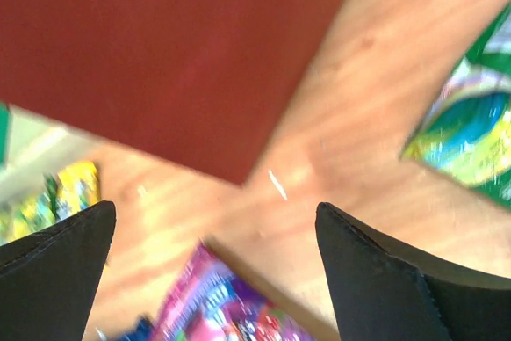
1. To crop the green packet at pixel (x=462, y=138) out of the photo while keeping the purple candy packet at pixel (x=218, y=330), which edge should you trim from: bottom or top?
top
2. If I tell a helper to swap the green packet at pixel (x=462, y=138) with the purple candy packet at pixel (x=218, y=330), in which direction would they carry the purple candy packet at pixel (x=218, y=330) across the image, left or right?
right
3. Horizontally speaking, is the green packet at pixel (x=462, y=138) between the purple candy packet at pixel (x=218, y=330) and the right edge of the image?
yes
